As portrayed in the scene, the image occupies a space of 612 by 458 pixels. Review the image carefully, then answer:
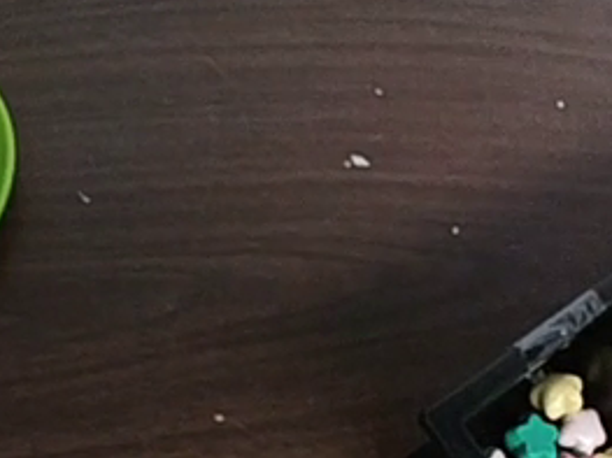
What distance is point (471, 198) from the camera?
0.376 metres

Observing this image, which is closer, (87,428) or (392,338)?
(87,428)

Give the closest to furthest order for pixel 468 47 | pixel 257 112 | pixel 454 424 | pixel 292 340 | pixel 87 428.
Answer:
pixel 454 424, pixel 87 428, pixel 292 340, pixel 257 112, pixel 468 47

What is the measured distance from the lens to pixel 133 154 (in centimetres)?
34.2

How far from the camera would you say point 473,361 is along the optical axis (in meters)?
0.329

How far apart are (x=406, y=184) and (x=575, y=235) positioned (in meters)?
0.092

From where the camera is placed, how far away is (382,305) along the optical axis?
33.3 centimetres

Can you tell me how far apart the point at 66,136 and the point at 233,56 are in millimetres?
95

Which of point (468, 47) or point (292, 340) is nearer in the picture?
point (292, 340)

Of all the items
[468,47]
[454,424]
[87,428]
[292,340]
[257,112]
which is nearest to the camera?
[454,424]

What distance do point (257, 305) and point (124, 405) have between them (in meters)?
0.069

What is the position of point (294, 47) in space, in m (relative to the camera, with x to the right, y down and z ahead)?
(-0.006, -0.094, 0.399)

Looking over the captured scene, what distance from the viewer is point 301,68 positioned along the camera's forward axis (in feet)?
1.286

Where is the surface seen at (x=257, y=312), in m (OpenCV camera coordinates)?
(-0.020, 0.034, 0.317)

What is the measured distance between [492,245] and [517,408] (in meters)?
0.085

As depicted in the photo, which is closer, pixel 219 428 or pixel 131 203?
pixel 219 428

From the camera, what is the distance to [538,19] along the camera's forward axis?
0.465 metres

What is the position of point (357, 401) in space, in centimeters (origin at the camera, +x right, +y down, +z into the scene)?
(2.1, 6.9, 30.8)

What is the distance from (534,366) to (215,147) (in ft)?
0.585

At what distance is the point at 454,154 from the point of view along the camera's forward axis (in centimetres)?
38.7

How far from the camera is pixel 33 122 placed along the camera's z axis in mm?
340

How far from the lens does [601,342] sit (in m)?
0.306

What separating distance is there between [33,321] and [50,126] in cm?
9.6
